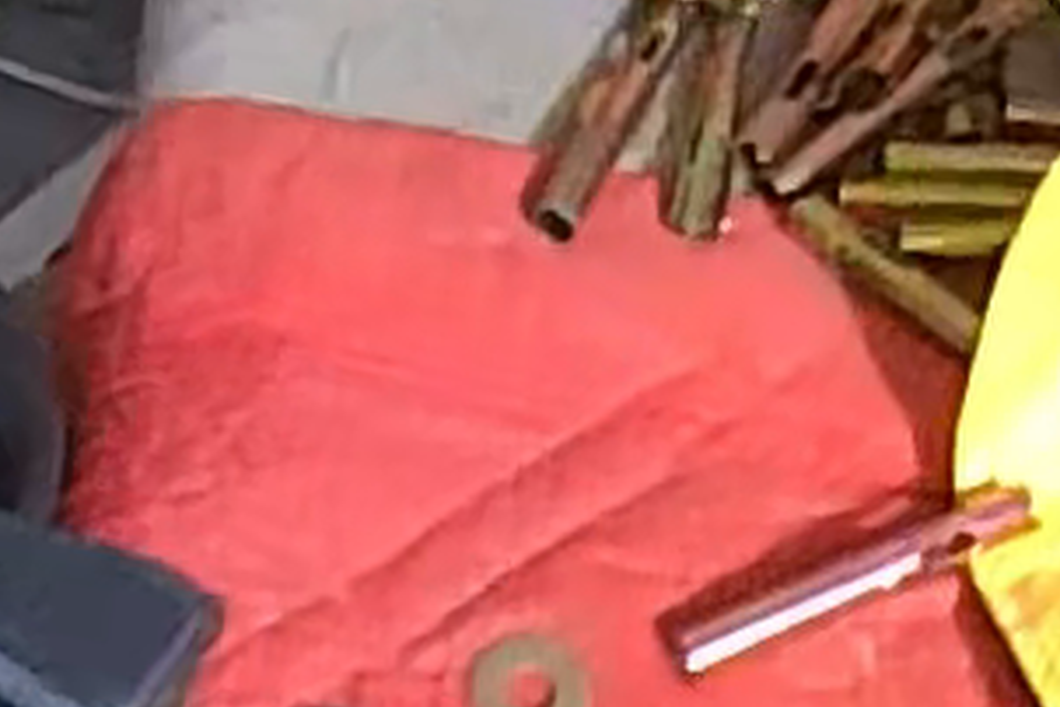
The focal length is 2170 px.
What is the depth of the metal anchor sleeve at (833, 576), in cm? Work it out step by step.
Edge pixels: (672, 655), (1030, 499)
Physical size ≈ 8.3 cm
Apparent size = √((1030 - 672)² + (655 - 499)²) = 391 px
Depth = focal length × physical size / apparent size = 2170 × 8.3 / 391 = 46.1 cm
